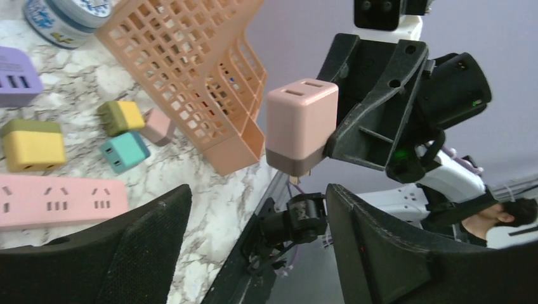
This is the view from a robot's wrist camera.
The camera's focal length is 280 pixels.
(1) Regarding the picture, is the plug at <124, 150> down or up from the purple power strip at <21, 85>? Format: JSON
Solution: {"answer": "down"}
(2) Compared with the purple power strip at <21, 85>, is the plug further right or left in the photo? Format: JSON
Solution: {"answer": "right"}
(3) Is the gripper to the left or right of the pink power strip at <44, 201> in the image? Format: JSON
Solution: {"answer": "right"}
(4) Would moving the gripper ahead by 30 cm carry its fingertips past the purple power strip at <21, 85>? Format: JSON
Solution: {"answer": true}
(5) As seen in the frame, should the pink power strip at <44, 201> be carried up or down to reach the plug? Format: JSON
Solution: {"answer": "up"}
